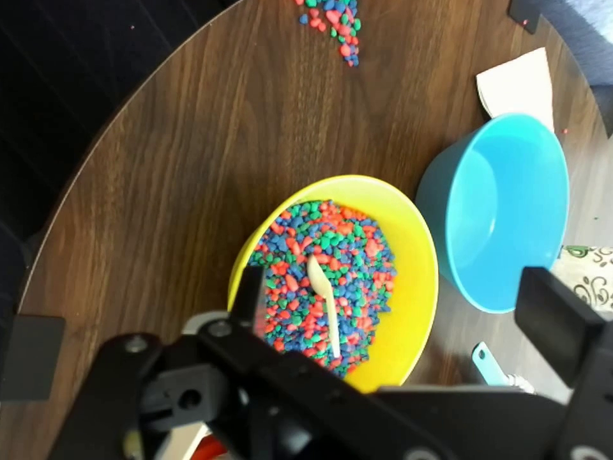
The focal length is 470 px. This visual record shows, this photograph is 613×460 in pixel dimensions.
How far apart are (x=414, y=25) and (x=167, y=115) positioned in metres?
0.231

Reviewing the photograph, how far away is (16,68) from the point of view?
109.3cm

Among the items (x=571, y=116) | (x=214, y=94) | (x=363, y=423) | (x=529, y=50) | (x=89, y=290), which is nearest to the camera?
(x=363, y=423)

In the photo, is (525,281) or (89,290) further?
(89,290)

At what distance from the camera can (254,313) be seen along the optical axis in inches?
4.98

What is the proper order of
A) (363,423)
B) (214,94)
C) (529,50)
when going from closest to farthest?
1. (363,423)
2. (214,94)
3. (529,50)

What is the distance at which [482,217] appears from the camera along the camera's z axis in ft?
1.564

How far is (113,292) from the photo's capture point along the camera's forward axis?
0.292 m

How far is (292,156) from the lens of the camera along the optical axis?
351 millimetres

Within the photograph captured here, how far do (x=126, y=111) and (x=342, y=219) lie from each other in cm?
16.2

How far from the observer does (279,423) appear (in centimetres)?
9.7

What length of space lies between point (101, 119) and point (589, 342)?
1.276m

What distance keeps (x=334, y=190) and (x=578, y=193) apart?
42.2 cm

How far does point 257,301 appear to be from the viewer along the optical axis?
0.132m

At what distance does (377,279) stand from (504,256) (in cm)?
18.3

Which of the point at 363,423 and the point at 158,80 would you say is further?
the point at 158,80

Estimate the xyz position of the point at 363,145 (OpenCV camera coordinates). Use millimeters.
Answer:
(46, -70, 387)

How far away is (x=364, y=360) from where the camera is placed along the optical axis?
0.364 meters

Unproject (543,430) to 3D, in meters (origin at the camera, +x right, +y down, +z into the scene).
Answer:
(0.043, 0.036, 0.085)

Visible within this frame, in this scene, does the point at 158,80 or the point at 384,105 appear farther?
the point at 384,105

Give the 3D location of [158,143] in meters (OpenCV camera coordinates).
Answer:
(-0.094, -0.055, 0.295)

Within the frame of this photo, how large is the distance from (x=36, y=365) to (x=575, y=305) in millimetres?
278

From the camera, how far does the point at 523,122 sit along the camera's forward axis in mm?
403
